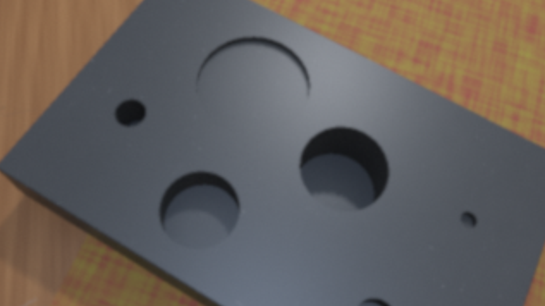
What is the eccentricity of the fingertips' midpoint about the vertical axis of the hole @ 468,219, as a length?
3.8 in
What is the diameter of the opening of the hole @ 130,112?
0.5 in
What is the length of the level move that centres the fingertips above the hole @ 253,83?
4.9 in
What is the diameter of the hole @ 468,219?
0.3 in
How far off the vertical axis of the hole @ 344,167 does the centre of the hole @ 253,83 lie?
2.2 in
